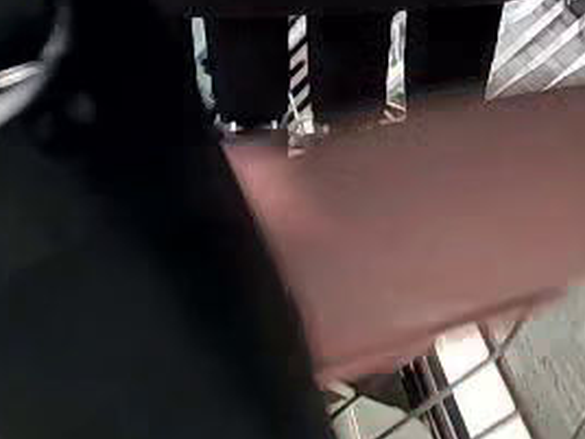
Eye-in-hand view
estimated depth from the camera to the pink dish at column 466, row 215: 3 inches
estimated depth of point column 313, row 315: 3 inches
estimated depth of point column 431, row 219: 3 inches
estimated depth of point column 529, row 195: 3 inches
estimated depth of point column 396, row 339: 3 inches
